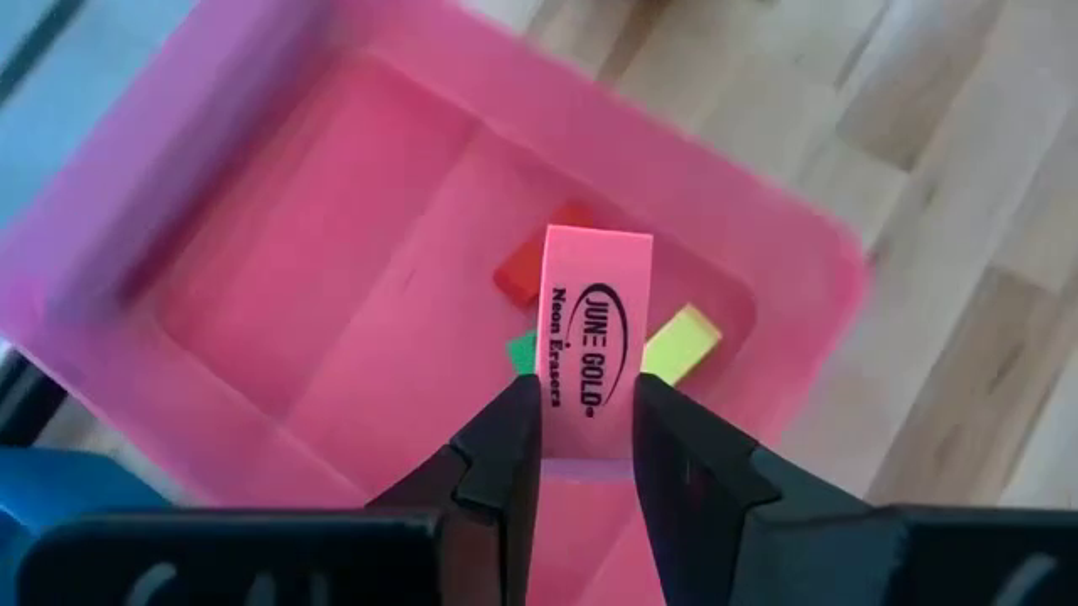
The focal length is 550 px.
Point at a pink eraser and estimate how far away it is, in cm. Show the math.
Pixel: (597, 261)
Opposite edges: (578, 458), (600, 232)
Apparent size = √((600 - 578)² + (458 - 232)²) = 227 px
Actual size ≈ 4.3 cm
Depth = focal length × actual size / apparent size = 550 × 4.3 / 227 = 10.4 cm
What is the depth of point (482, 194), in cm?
25.2
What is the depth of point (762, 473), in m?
0.067
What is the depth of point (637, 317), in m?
0.103
